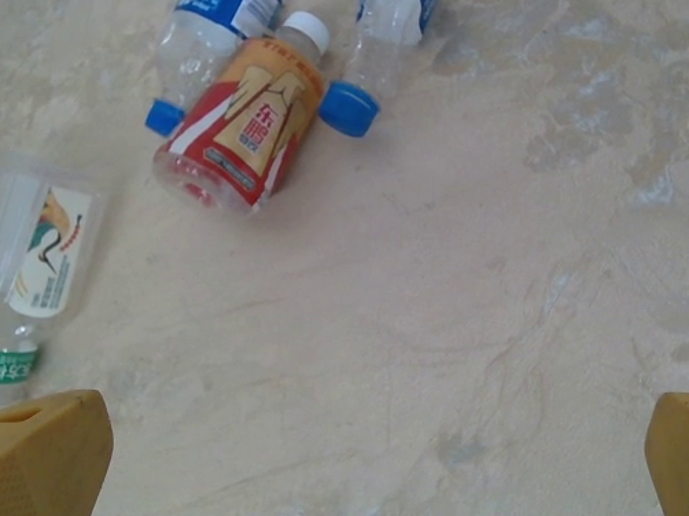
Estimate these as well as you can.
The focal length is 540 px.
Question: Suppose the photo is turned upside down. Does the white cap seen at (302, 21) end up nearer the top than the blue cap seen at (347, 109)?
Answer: no

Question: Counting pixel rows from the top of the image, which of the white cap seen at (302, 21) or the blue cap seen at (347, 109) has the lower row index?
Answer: the white cap

